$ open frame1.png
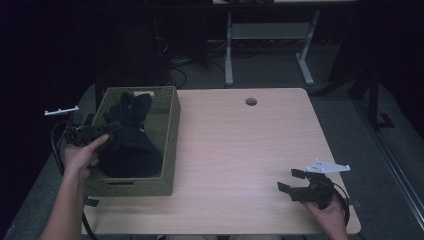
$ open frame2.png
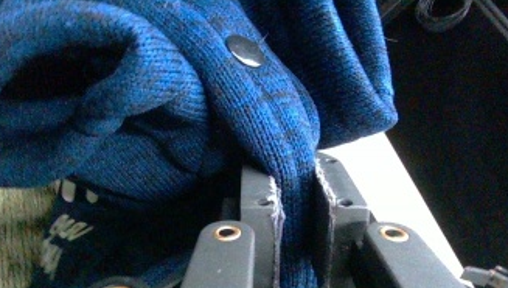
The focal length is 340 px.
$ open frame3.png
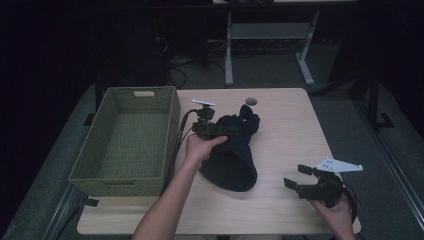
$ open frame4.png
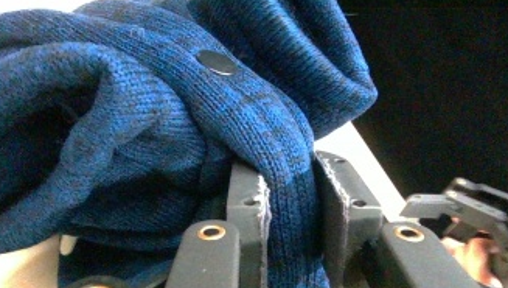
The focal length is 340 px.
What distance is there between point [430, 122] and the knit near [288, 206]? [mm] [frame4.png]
1211
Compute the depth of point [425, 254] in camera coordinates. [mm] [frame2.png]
65
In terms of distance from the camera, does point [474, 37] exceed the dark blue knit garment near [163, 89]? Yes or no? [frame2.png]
yes
